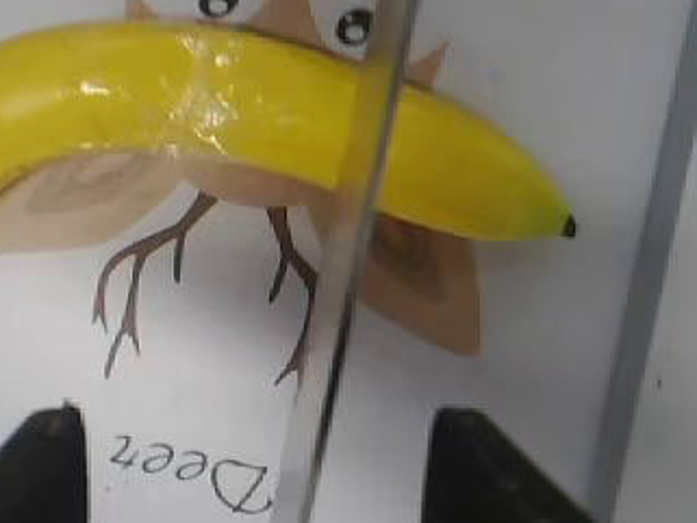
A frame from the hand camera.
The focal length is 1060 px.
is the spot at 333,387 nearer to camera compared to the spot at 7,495 No.
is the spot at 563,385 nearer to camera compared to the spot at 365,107 No.
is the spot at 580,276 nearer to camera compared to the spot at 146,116 No.
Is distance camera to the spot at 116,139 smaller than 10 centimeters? No.
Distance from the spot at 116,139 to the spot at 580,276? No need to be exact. Approx. 13 centimeters.
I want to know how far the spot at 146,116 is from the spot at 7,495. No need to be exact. Approx. 18 centimeters.
